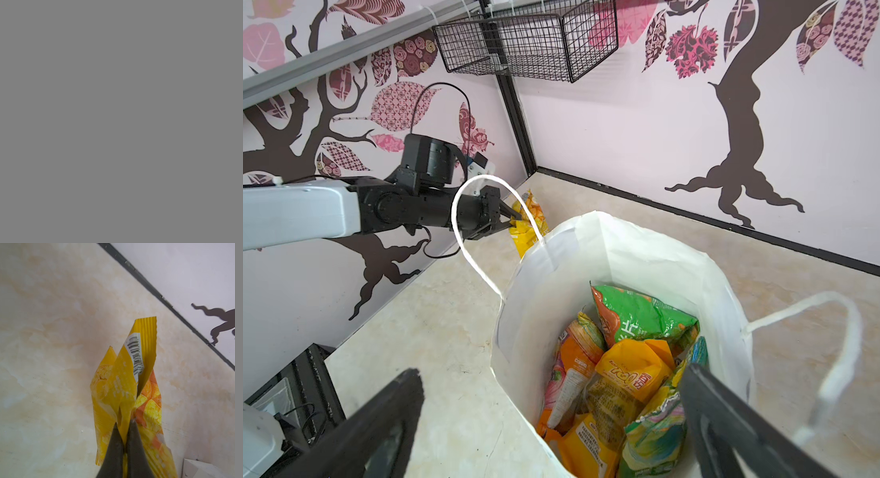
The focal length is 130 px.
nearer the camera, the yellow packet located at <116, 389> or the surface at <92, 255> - The yellow packet located at <116, 389>
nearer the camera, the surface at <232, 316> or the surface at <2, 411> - The surface at <2, 411>
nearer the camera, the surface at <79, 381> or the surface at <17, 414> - The surface at <17, 414>
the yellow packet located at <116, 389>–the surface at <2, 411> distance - 15 cm
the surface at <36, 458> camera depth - 17 cm
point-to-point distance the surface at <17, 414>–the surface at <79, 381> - 8 cm
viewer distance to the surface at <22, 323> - 18 cm
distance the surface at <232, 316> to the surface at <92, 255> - 39 cm
